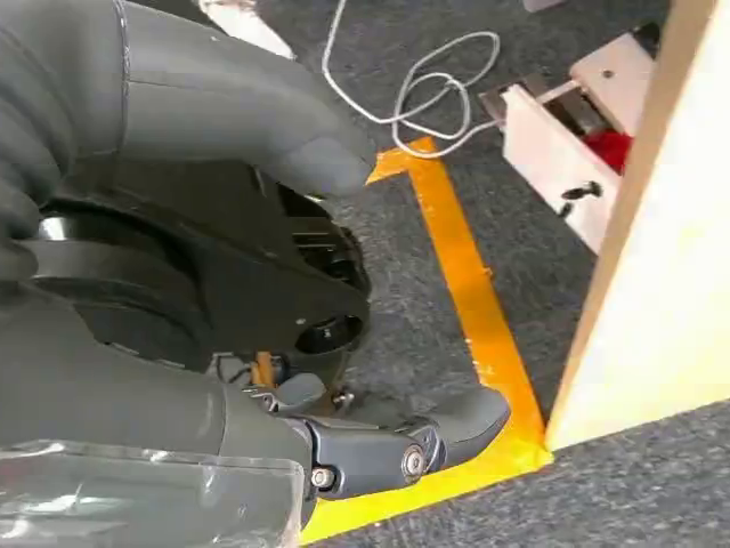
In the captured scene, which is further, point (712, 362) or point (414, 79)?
point (414, 79)

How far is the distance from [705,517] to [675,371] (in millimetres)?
258

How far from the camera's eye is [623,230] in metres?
0.198

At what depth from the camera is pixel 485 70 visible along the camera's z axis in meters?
0.958

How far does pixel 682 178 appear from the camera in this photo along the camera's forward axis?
0.545 ft

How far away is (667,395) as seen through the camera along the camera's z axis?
48.1cm

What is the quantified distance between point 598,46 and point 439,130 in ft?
1.172

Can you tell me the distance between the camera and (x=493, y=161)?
2.791 ft

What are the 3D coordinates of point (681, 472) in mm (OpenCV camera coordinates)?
(368, 231, 558)

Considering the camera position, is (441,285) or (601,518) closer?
(601,518)

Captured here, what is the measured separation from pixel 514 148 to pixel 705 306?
574 millimetres

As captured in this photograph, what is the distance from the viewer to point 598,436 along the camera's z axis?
0.589 metres

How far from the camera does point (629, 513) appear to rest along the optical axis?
551 millimetres

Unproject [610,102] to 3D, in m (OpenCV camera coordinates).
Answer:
(0.362, -0.253, 0.715)

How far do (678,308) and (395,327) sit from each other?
0.484 meters

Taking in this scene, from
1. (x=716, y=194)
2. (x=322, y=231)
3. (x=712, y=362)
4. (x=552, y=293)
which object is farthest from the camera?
(x=552, y=293)

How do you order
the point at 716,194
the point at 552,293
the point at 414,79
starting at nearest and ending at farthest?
1. the point at 716,194
2. the point at 552,293
3. the point at 414,79

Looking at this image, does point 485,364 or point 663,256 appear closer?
point 663,256

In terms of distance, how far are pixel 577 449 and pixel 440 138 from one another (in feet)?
1.848

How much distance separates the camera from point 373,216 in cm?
84.6

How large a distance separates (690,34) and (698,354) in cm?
32.7

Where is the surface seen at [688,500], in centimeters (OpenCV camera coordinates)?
(36.6, 25.7, 54.3)

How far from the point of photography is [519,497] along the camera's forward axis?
58.7 cm
